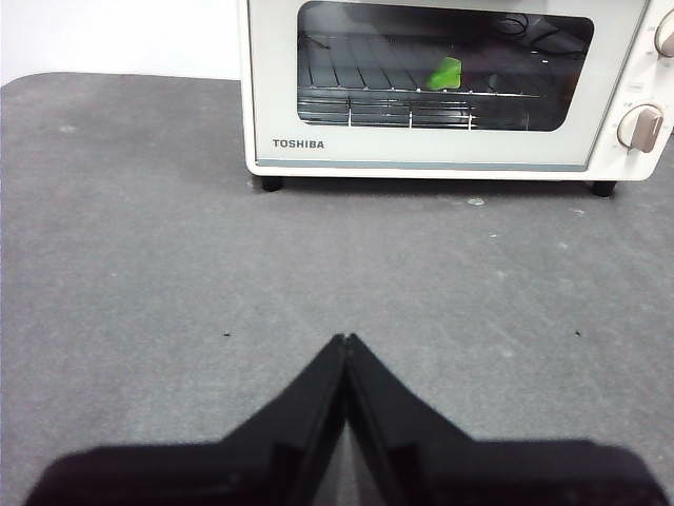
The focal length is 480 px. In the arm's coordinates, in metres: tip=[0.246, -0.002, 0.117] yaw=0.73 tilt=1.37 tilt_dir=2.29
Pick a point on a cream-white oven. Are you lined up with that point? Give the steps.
Cream-white oven: pixel (553, 90)
Going straight down, the gripper lands: below the picture
Offset right in the picture ≈ 0.166 m
Offset up in the picture ≈ 0.310 m
Picture right, in the arm's axes = (cos(yaw), sin(yaw)) = (cos(0.73), sin(0.73)) = (0.745, 0.667)
Picture up, in the arm's axes = (-sin(yaw), cos(yaw)) = (-0.667, 0.745)
Move = offset right × picture right + offset up × picture up = 0.166 × (0.745, 0.667) + 0.310 × (-0.667, 0.745) = (-0.083, 0.342) m
New position = tip + move = (0.246, -0.002) + (-0.083, 0.342) = (0.163, 0.340) m
Length of the move = √((-0.083)² + 0.342²) = 0.352 m
Lined up (within 0.02 m)? 0.352 ≥ 0.02, so no
